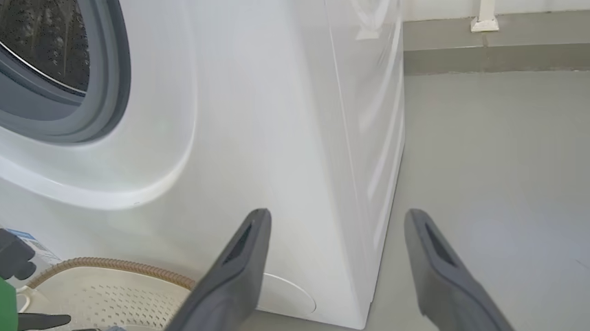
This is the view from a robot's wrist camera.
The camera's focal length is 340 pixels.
Operator: How far away does the point at <38, 76> sit from the point where this was shot?
Robot: 0.43 m.
Operator: Find the distance between the point at <423, 109> and the camera.
Robot: 0.75 m.
Operator: What's the z-distance of the point at <113, 152> from the camera?
Robot: 0.34 m.
